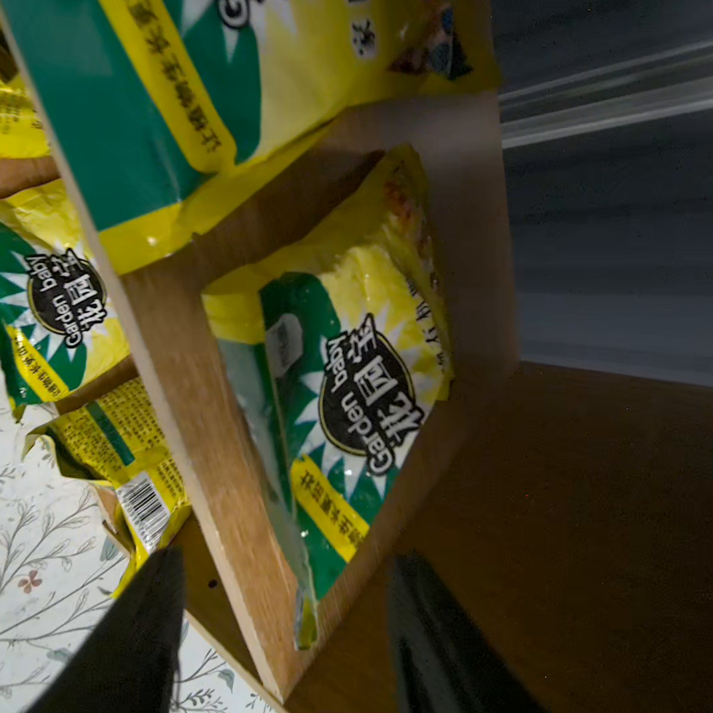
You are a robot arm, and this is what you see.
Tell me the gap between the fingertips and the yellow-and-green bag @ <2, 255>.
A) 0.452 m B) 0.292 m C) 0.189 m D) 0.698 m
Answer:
C
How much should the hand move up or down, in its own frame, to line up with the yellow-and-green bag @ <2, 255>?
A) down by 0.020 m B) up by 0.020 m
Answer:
B
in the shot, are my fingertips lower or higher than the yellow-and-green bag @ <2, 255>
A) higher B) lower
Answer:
B
